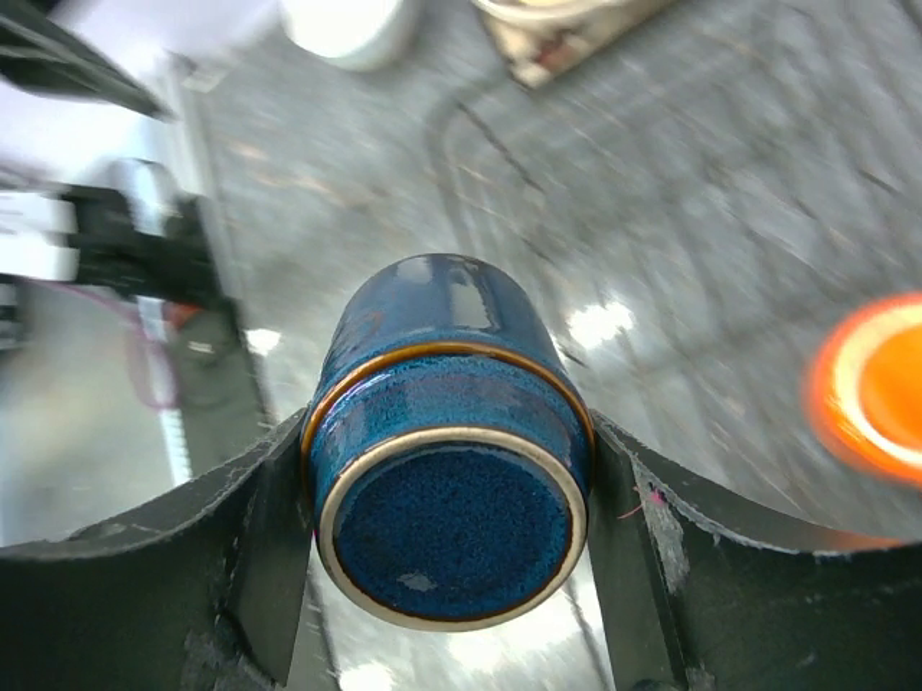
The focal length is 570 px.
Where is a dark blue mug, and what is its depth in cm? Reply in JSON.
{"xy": [447, 446], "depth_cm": 9.8}
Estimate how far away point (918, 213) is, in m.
0.342
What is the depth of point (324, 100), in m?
0.583
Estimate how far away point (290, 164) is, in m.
0.589
